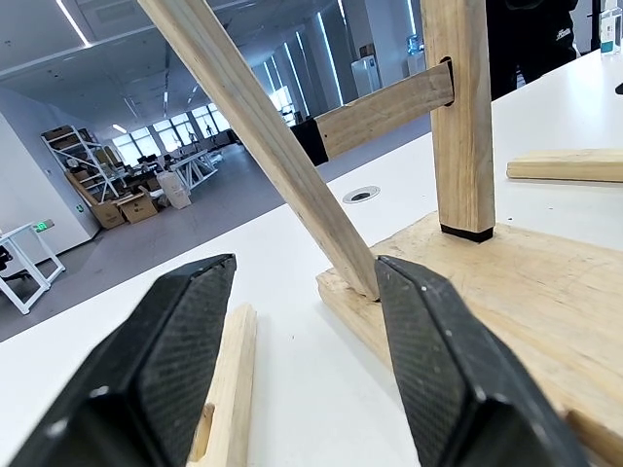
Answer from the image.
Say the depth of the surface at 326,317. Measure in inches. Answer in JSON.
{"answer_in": 9.6}
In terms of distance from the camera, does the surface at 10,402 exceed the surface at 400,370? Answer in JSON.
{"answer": true}
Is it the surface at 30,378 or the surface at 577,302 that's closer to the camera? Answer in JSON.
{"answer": "surface at 577,302"}
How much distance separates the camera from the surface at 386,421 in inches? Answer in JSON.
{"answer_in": 6.2}
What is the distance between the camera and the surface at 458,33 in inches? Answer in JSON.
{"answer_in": 7.0}
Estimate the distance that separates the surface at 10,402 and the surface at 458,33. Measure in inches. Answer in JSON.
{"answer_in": 19.5}
